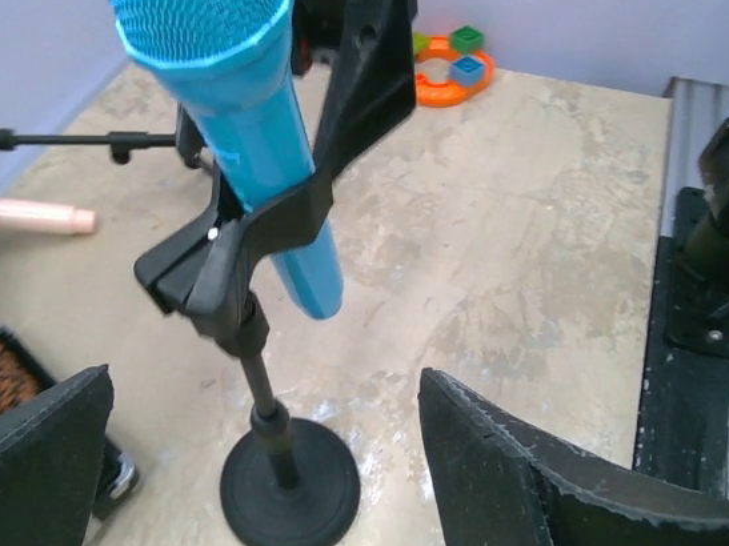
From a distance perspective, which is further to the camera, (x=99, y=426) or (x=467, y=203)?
(x=467, y=203)

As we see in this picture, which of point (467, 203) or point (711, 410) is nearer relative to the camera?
point (711, 410)

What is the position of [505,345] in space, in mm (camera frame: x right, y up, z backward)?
(124, -65, -529)

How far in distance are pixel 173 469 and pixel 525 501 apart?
42.3 cm

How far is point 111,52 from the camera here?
0.799m

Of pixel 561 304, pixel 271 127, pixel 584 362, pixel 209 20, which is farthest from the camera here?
pixel 561 304

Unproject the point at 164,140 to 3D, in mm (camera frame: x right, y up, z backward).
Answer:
(-207, 137, -573)

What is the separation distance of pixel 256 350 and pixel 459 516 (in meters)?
0.156

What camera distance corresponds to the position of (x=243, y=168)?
0.644 feet

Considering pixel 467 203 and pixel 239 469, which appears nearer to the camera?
pixel 239 469

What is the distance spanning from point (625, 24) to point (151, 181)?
59.5 cm

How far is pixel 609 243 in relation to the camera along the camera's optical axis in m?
0.605

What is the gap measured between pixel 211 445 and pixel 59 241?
0.303 meters

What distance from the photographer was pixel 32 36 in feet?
2.182

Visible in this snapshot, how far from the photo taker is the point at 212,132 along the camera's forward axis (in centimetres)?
18.1

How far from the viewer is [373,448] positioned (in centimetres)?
46.7

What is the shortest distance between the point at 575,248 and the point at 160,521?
46.0cm

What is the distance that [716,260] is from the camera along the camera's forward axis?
54.0 centimetres

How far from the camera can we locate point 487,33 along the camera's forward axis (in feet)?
2.579

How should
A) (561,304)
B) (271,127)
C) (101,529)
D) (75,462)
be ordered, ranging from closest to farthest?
(75,462)
(271,127)
(101,529)
(561,304)

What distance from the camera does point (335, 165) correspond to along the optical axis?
28.7 centimetres

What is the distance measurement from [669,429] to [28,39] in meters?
0.793

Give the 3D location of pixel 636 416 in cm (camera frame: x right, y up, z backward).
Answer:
(22.0, -11.8, -49.3)
